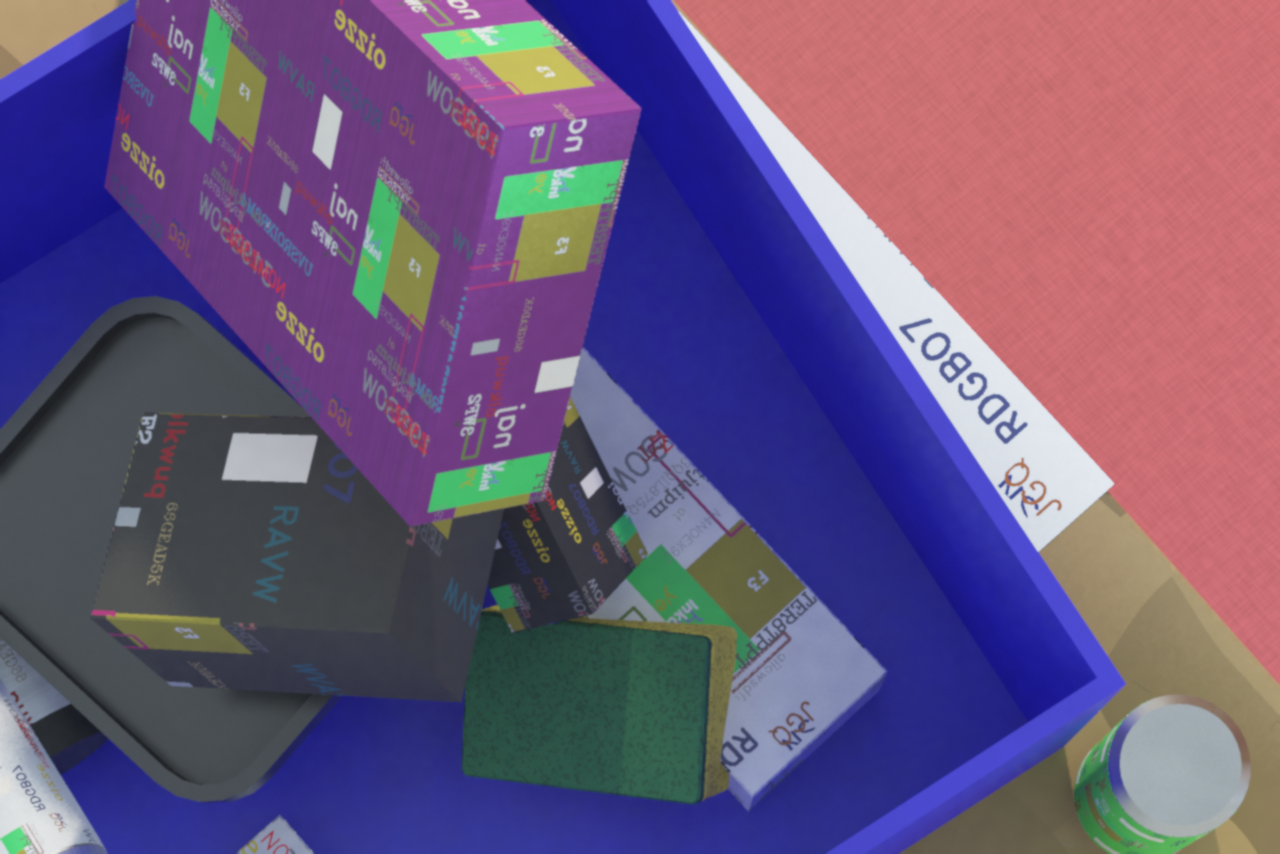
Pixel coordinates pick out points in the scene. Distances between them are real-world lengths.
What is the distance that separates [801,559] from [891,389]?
194 mm

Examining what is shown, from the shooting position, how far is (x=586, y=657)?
1.62m

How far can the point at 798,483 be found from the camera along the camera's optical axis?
5.617 ft

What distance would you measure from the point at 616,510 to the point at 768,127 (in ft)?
0.70

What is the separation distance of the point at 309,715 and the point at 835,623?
0.21m

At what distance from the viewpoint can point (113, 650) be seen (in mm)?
1634

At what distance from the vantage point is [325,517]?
151.6 centimetres

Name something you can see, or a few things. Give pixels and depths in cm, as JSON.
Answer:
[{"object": "sponge", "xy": [600, 706], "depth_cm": 162.1}, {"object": "can", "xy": [1162, 777], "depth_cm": 156.0}]

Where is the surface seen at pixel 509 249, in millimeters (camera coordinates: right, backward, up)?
(-42, -1370, 58)

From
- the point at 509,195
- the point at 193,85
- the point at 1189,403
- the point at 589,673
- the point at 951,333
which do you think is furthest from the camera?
the point at 1189,403

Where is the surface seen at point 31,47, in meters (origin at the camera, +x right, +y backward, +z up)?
(-0.252, -1.747, 0.157)

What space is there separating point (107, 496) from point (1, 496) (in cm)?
4.3

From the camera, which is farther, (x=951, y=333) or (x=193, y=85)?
(x=951, y=333)

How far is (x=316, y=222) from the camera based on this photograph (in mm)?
1440

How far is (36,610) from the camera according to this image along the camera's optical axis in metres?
1.64

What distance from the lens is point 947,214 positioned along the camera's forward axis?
2.55m

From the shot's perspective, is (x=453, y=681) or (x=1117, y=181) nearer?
(x=453, y=681)

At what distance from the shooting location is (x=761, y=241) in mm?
1605
